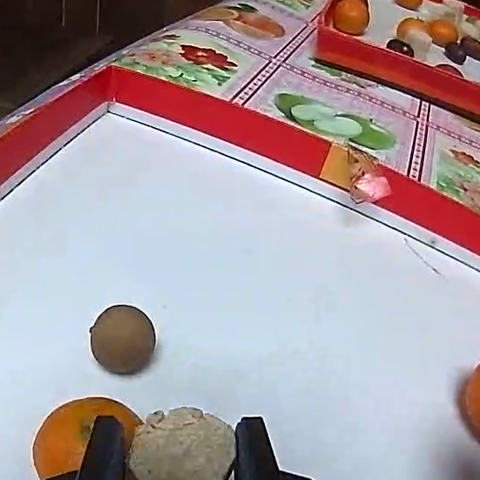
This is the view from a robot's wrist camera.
hey, quick one: if someone slid the fruit-and-flower printed cloth seen at column 254, row 64 over to the beige chunk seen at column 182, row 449, would it be getting closer to the camera or farther from it?

closer

Would you say the small brown fruit seen at column 124, row 334 is farther from the viewer than the fruit-and-flower printed cloth seen at column 254, row 64, or closer to the viewer?

closer

Is the small brown fruit seen at column 124, row 334 narrow enough to fit in a gripper that opens to 5 cm?

yes

Does the fruit-and-flower printed cloth seen at column 254, row 64 need to move down or up in the image so that it reaches the beige chunk?

down

Should the small brown fruit seen at column 124, row 334 go left or right if it is to be horizontally centred in this photo?

right

With the fruit-and-flower printed cloth seen at column 254, row 64 as the reference, is the small brown fruit seen at column 124, row 334 to its left or right in the image?

left

On the screen, to get to the small brown fruit seen at column 124, row 334, which vertical direction does the fruit-and-flower printed cloth seen at column 254, row 64 need to take?

down

